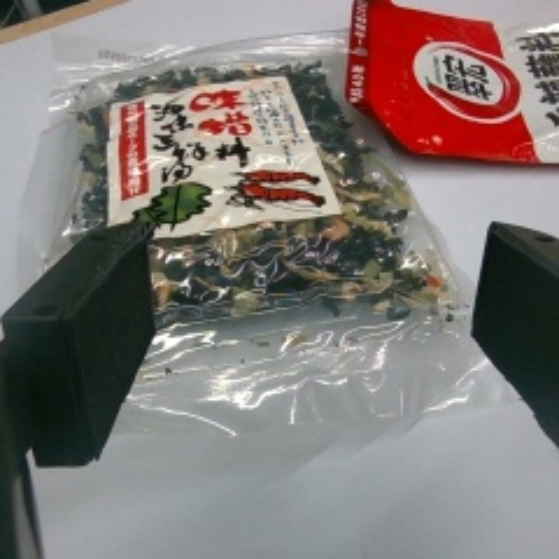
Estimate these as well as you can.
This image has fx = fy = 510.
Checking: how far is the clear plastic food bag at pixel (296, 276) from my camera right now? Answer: 19.8 cm
